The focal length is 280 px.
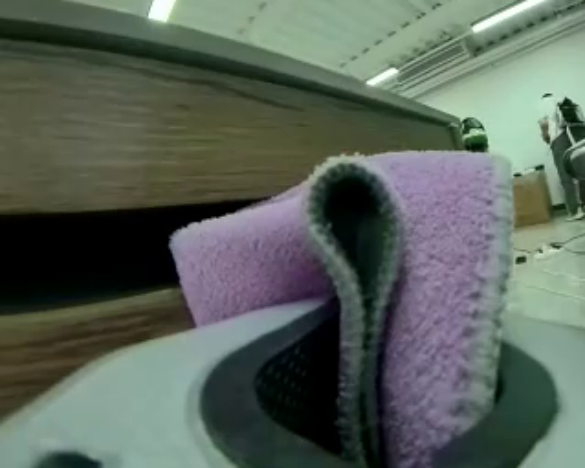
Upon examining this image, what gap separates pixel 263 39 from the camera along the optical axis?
2.909 metres

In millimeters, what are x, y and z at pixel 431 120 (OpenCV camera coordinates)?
(110, -88, 189)

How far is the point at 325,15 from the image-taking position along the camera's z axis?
2.527 m

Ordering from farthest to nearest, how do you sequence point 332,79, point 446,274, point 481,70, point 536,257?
point 481,70 > point 536,257 > point 332,79 > point 446,274

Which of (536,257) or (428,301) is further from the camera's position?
(536,257)

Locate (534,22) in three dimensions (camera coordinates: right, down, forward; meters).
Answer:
(3.542, -3.004, 2.284)

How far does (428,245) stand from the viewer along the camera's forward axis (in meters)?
0.074

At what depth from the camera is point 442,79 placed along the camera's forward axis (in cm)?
357.7

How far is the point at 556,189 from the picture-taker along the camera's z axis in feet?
9.155

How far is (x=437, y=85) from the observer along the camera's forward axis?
3.754 m

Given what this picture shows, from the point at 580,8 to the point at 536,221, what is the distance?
3155 millimetres

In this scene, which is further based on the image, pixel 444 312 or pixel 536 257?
pixel 536 257

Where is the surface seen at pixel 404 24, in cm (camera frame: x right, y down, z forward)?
(136.2, -267.9, 269.3)

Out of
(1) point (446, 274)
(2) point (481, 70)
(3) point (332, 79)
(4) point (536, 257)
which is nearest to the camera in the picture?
(1) point (446, 274)

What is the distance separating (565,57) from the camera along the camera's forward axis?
2.122 metres

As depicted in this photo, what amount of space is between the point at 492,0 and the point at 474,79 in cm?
157.4

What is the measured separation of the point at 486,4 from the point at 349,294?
4024 millimetres

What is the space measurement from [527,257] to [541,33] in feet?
11.057

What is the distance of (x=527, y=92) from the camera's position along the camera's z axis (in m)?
2.746

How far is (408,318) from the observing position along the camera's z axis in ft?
0.265

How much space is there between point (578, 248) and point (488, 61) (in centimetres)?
327.8

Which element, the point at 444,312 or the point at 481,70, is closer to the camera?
the point at 444,312

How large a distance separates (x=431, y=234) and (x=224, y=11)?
3335mm
